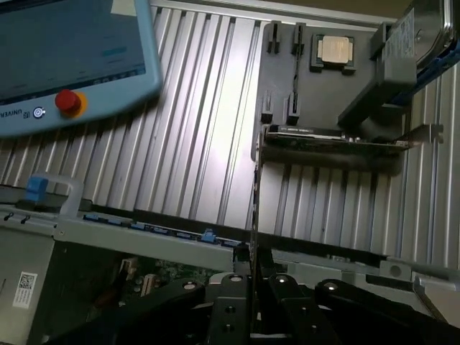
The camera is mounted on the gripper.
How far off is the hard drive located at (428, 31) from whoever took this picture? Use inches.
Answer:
11.4
